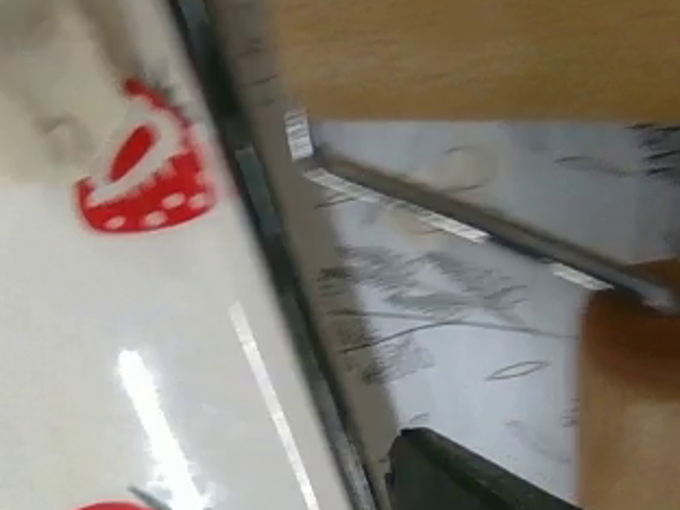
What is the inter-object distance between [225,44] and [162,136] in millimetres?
28

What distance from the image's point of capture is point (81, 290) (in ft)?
0.671

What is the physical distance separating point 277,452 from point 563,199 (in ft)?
0.298

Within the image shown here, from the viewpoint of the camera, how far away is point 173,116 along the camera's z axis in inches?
6.72

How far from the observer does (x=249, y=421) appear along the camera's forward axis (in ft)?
0.703

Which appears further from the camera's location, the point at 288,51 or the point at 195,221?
the point at 195,221

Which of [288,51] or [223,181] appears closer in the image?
[288,51]

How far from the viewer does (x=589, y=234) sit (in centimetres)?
16.6

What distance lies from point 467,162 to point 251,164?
0.035m

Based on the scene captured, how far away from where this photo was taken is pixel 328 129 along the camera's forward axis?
0.492ft

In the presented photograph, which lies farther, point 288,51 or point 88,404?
point 88,404

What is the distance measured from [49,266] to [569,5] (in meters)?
0.134

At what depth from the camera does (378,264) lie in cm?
18.2

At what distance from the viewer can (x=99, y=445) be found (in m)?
0.236

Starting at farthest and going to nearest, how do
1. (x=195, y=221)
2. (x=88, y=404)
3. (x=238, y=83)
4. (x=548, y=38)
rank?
(x=88, y=404) → (x=195, y=221) → (x=238, y=83) → (x=548, y=38)

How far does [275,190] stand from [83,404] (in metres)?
0.097

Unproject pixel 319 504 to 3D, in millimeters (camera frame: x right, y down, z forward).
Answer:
(-5, 59, 223)

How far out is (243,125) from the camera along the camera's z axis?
159 mm

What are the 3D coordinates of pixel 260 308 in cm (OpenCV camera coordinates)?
(-1.7, 1.1, 19.3)

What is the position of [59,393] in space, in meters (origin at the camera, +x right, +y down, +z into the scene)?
(-0.070, 0.035, 0.228)

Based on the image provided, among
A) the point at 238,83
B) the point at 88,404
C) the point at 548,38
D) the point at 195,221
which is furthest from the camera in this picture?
the point at 88,404

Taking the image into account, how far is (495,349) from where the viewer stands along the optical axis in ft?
0.608
